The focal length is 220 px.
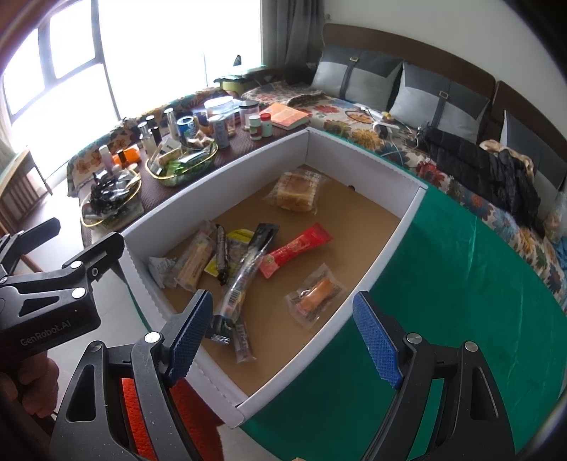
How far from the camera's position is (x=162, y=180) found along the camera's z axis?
1.898 ft

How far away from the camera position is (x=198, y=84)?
226.3cm

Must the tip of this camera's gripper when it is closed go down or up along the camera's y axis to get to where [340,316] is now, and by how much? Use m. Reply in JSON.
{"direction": "down", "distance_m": 0.050}

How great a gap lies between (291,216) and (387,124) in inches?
32.05

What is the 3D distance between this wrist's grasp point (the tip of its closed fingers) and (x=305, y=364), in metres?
0.105

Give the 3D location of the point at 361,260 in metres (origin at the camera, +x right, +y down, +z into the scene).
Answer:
(0.142, 0.046, 0.365)

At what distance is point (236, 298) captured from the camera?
293 millimetres

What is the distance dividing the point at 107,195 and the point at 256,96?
3.316ft

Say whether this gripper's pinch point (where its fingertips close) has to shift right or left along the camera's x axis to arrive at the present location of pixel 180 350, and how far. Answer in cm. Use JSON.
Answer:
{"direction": "left", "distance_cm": 4.2}

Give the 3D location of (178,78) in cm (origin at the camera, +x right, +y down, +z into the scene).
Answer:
(-129.4, -196.1, 199.9)

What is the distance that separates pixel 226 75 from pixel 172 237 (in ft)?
4.695

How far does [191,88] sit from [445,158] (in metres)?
2.922

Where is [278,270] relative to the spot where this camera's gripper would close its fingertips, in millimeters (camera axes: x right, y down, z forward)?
(-6, 23, 222)

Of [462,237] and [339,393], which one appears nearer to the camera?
[339,393]

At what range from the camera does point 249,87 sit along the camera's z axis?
1.210 metres

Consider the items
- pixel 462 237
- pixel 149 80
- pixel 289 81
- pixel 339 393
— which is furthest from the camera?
pixel 149 80

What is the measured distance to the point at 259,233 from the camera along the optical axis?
0.378 metres

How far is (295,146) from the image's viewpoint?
481mm

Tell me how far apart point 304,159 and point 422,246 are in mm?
356

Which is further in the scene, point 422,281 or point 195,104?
point 195,104

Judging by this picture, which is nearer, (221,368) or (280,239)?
(221,368)

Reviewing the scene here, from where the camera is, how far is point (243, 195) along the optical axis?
44.9 cm

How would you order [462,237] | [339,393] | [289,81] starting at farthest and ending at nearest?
[289,81] > [462,237] > [339,393]

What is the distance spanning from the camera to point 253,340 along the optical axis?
0.917ft

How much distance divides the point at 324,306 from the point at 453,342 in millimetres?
255

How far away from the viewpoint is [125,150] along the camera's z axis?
66.4 centimetres

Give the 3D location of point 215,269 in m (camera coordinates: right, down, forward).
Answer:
(-0.108, 0.058, 0.345)
